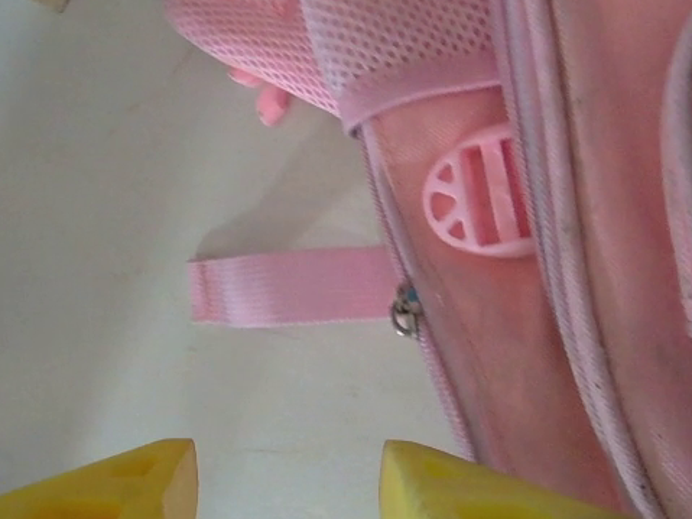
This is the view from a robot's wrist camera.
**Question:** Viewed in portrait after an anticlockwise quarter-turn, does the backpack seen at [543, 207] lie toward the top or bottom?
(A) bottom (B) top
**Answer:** B

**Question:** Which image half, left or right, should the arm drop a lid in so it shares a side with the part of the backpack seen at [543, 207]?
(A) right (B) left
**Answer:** A

